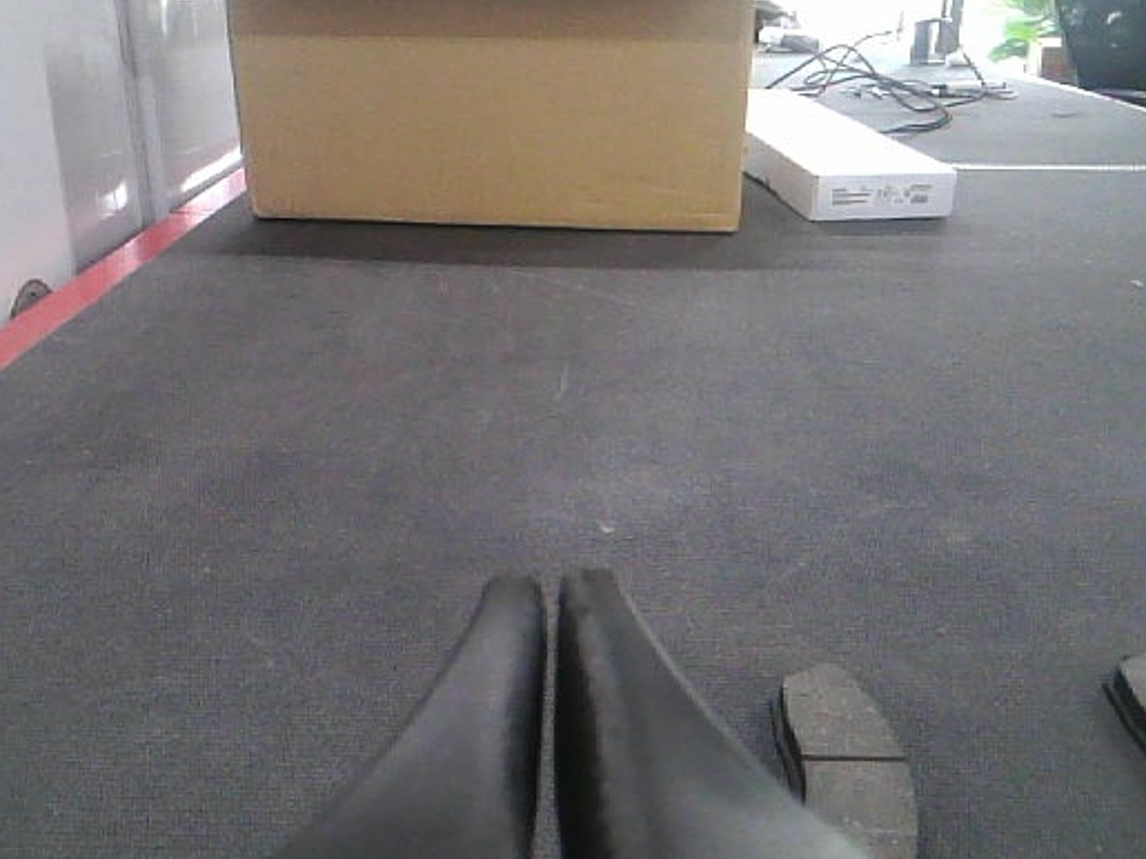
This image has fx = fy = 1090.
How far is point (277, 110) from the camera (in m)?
0.985
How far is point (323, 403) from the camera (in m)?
0.637
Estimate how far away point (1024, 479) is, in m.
0.550
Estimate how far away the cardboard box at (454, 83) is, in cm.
95.7
